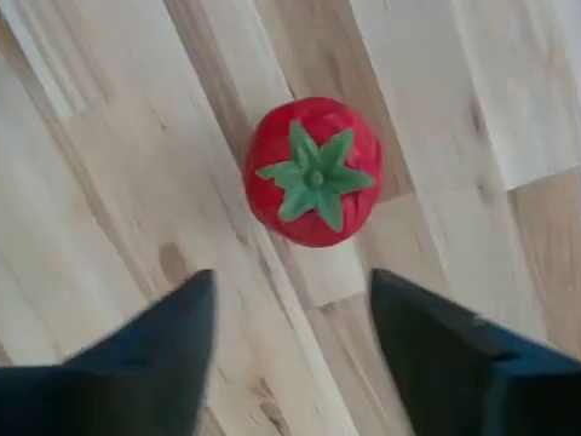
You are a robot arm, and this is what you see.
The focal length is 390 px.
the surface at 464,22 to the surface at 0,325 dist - 0.351 meters
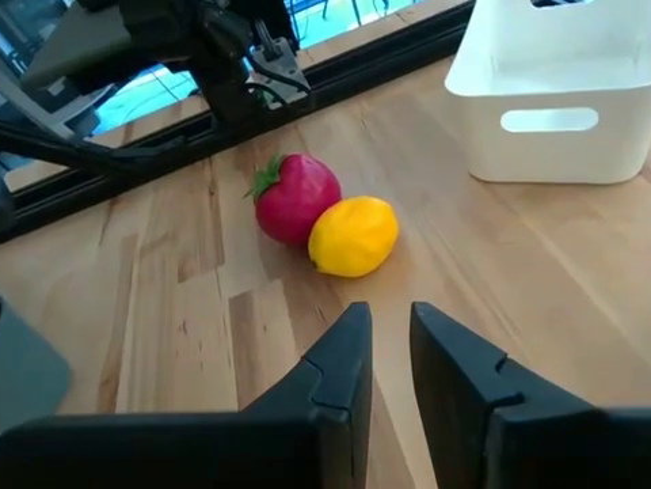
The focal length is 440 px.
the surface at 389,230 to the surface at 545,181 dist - 0.122 meters
